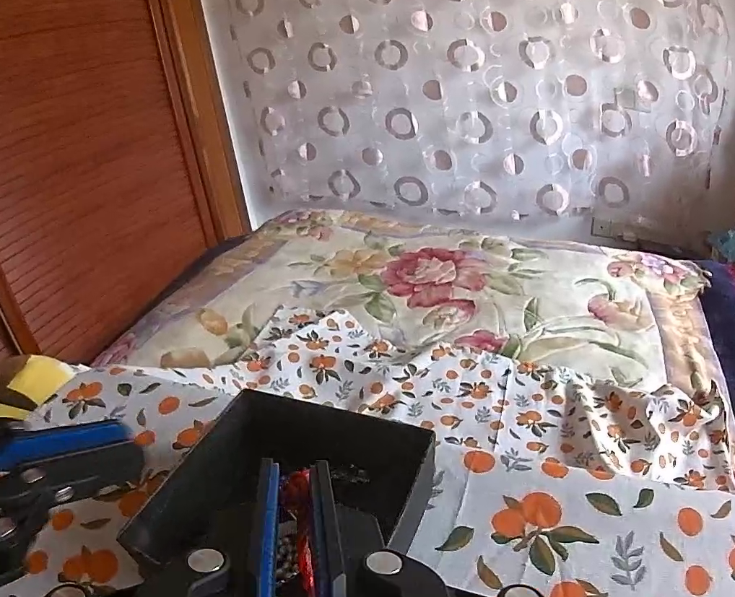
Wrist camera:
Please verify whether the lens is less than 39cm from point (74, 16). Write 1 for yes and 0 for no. 0
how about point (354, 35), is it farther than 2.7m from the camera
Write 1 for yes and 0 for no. 0
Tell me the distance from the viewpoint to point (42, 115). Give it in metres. 0.729m
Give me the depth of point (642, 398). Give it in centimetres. 60.9cm
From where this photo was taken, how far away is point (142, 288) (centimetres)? 107.3cm
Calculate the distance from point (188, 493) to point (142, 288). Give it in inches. 39.2in
